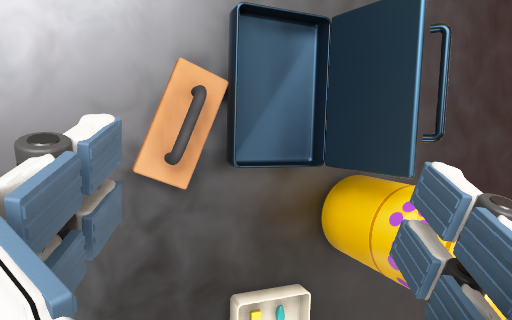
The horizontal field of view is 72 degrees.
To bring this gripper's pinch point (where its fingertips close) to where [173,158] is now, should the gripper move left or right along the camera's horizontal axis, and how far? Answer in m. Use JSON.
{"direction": "left", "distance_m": 0.086}

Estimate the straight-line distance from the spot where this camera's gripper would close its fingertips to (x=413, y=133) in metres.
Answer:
0.23

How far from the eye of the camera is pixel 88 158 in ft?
0.36

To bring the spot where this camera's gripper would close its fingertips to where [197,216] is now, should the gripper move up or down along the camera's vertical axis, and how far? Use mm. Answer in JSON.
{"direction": "down", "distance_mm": 53}

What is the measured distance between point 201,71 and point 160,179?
123mm

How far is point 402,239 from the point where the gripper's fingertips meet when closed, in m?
0.06

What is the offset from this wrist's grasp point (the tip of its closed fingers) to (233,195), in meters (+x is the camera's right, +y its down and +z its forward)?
(-0.032, 0.030, 0.277)

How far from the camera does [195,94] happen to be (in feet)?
1.15

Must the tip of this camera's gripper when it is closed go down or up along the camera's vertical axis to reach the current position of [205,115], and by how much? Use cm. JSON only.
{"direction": "up", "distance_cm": 6.2}

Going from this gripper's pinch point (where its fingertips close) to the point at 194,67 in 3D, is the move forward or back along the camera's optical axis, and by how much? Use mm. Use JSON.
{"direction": "forward", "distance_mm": 227}

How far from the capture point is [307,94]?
447 mm

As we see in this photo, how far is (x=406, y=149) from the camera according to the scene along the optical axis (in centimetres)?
33.6

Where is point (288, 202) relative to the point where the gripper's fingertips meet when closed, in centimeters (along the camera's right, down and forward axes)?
(3.7, 4.2, 30.8)

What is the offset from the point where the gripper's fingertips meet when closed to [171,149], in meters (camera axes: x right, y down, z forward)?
(-0.095, -0.024, 0.226)

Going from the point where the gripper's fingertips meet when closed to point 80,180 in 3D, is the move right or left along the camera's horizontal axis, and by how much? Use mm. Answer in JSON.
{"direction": "left", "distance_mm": 58}

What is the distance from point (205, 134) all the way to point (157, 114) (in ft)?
0.18

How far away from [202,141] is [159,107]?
5.8 centimetres

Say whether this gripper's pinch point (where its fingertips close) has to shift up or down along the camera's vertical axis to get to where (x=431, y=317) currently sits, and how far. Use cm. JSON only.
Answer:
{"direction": "down", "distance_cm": 4.3}

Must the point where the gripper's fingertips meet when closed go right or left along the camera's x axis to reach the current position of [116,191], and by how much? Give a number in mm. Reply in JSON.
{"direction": "left", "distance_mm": 61}

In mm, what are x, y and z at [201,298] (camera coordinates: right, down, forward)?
(-65, 166, 422)
